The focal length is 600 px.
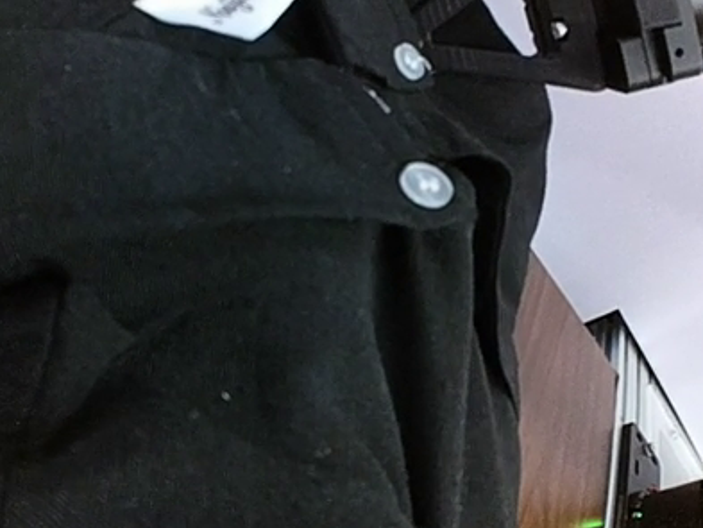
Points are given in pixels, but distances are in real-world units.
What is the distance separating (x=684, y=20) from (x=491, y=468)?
0.152 meters

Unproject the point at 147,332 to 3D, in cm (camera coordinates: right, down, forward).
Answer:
(-3.4, 1.1, 9.7)

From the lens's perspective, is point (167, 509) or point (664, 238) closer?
point (167, 509)

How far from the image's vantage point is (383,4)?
18.9 cm

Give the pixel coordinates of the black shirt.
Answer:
(143, 333)

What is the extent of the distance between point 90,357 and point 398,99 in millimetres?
125

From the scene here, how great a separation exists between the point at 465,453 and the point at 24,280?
118 millimetres

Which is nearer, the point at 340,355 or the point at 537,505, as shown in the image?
the point at 340,355

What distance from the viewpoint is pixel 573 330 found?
467 mm

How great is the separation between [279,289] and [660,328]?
53.8 cm

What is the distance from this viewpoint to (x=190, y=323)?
10.4 cm

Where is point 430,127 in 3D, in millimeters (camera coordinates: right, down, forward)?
(25, -43, 188)

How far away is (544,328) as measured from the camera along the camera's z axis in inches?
16.89

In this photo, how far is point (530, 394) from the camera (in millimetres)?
375

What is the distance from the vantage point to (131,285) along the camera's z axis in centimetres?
9.7

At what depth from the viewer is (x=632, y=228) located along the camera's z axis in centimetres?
49.0

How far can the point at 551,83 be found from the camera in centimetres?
20.3

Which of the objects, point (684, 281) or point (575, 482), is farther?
point (684, 281)
